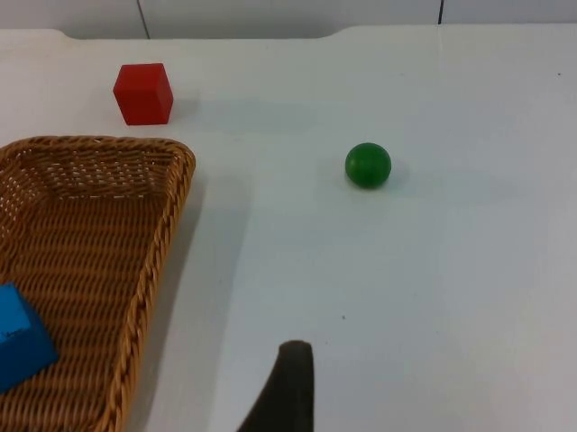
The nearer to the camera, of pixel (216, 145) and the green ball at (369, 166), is the green ball at (369, 166).
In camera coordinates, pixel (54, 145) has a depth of 512 mm.
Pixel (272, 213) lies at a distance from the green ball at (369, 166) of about 102 mm.
